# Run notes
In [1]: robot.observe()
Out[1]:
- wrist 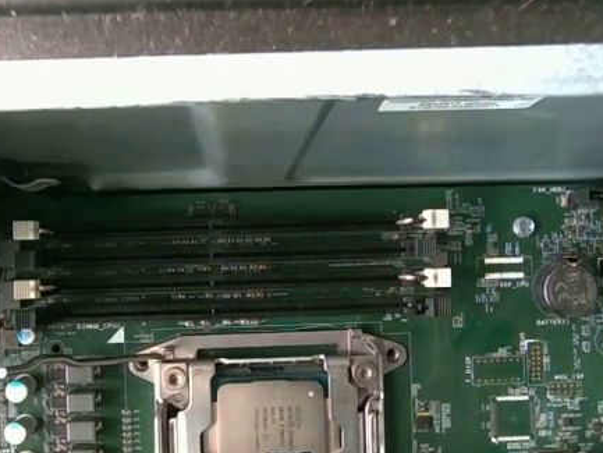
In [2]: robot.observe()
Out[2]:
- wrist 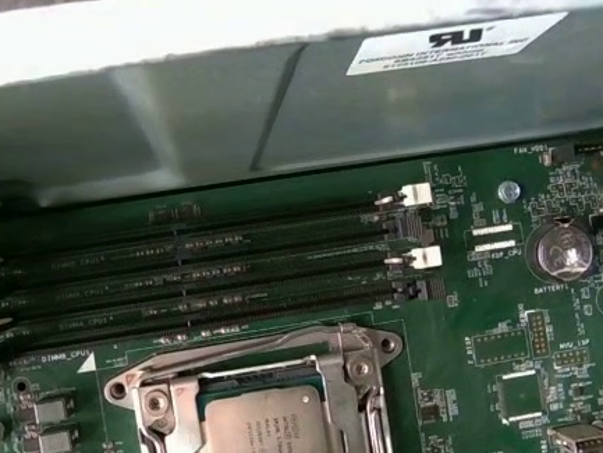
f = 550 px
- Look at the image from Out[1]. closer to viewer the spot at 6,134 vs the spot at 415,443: spot at 6,134
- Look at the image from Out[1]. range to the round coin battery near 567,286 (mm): 215
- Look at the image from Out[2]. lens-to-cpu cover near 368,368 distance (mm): 187
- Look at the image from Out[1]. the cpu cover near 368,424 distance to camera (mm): 202
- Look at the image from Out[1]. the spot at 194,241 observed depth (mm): 204
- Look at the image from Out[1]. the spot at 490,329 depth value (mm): 216
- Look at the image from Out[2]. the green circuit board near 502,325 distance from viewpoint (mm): 202
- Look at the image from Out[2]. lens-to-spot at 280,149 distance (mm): 152
